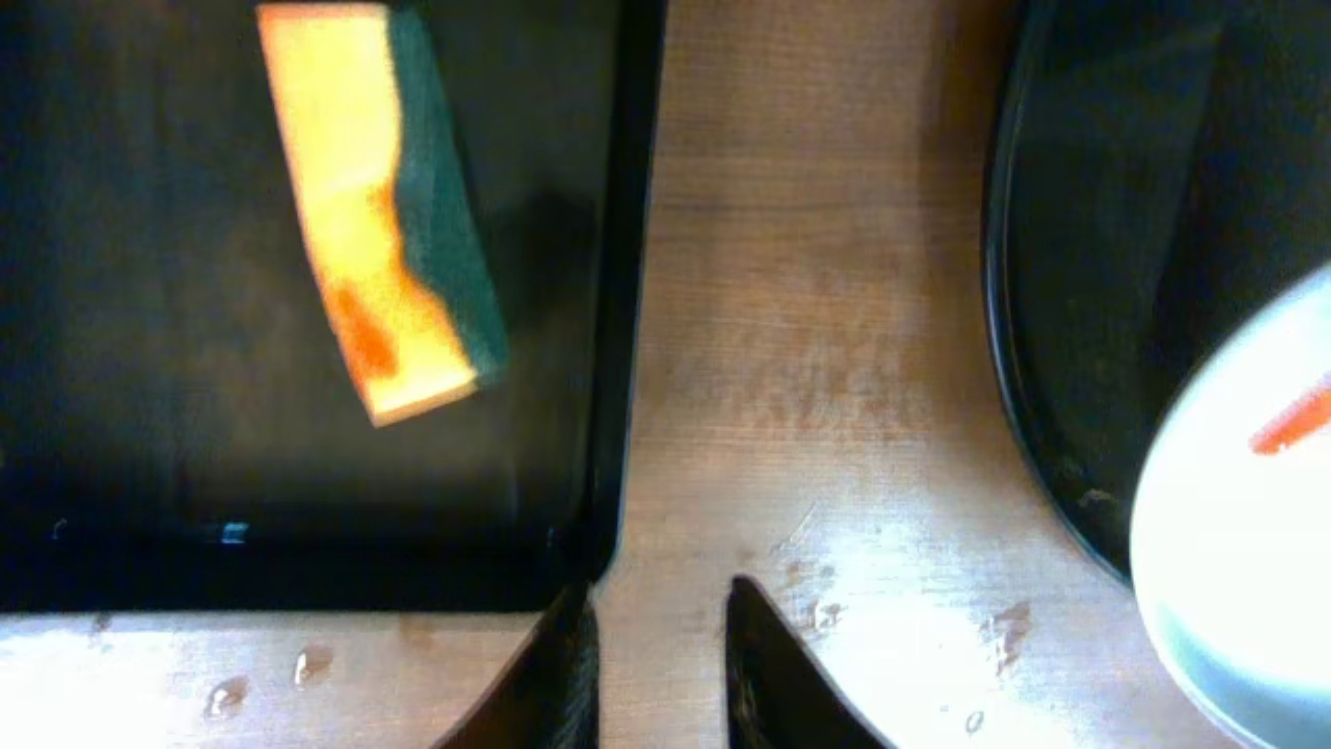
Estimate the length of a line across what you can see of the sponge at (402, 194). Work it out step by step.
Real span ≈ 4.0 cm
Opposite edges: (300, 220), (462, 180)
Span in the image = √((462 - 300)² + (220 - 180)²) = 167 px
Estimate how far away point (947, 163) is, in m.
0.230
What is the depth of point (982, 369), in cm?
24.8
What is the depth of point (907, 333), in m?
0.240
